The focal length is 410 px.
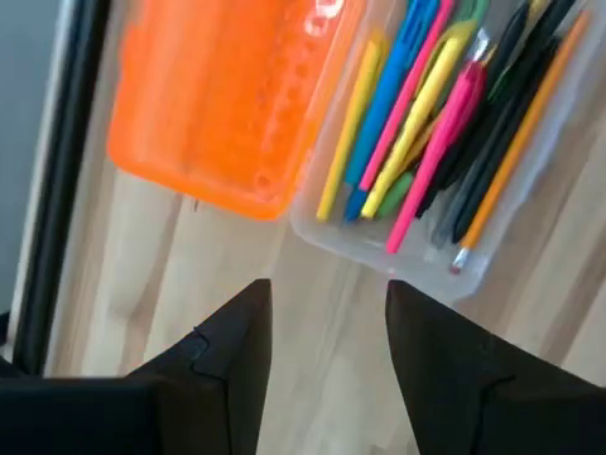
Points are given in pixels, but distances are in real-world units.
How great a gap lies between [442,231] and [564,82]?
0.123 meters

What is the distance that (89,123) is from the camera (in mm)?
331

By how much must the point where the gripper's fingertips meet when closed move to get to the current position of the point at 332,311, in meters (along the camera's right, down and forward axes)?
(0.014, 0.045, 0.208)

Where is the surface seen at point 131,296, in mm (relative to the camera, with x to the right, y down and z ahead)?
(-148, 59, 349)

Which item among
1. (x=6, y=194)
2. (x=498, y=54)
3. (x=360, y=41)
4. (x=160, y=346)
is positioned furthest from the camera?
(x=6, y=194)

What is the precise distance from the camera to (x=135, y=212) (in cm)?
33.8

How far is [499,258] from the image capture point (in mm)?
288

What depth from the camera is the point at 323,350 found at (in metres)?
0.323

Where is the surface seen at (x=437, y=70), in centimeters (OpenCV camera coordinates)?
(8.4, -9.8, 25.7)

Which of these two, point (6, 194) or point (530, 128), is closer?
point (530, 128)

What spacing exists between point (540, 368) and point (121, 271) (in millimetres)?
344

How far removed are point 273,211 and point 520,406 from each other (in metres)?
0.247

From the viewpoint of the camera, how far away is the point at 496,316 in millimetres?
294

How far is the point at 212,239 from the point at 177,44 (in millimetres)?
147

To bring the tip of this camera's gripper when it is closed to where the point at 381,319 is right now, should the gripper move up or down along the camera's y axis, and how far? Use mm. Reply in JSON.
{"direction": "down", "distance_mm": 49}

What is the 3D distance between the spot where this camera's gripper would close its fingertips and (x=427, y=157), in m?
0.188

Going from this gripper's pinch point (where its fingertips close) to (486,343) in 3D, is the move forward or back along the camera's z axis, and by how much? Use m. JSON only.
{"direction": "back", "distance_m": 0.039}

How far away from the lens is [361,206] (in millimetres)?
289

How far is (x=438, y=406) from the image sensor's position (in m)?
0.076

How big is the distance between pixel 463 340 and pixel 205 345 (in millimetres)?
45

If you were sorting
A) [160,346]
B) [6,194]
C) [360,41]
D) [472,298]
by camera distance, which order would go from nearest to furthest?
[360,41] < [472,298] < [160,346] < [6,194]

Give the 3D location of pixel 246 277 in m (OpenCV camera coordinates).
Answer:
(-0.045, 0.040, 0.327)

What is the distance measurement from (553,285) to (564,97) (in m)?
0.125

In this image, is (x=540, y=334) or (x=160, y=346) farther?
(x=160, y=346)

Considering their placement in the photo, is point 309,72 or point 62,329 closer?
point 309,72

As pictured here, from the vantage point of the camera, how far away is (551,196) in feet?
0.906

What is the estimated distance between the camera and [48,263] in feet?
1.138
